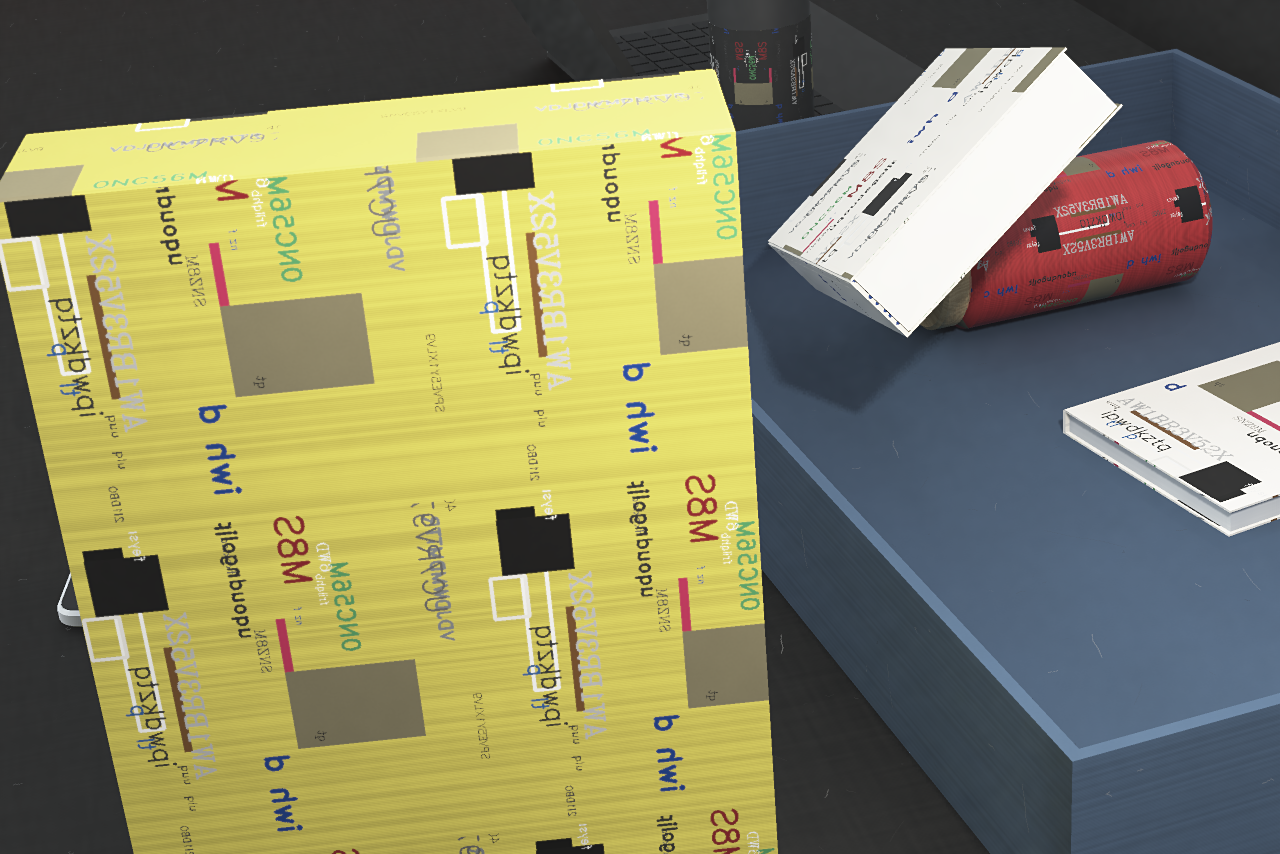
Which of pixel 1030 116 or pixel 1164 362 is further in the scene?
pixel 1164 362

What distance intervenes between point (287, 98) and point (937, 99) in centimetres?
67.4

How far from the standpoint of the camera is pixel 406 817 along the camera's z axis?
634 mm

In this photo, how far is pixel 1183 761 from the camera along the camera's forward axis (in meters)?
0.686

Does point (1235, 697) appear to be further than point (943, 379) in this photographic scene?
No

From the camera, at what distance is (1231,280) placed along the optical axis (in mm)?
1159

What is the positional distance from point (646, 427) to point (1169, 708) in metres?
0.322

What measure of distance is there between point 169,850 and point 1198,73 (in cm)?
84.4

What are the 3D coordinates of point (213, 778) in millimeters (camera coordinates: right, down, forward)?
(-122, 101, 623)

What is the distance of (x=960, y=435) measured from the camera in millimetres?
1024

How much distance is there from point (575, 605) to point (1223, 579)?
15.20 inches

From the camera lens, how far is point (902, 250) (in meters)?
0.928

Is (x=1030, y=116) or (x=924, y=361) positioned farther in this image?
(x=924, y=361)

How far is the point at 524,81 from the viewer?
157.3cm

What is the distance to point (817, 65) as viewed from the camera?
1.515m

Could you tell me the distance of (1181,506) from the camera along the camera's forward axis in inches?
37.34

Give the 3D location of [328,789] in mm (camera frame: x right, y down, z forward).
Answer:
(-90, 105, 627)

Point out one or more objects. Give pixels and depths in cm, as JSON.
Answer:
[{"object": "book", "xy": [942, 179], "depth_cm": 92.4}]
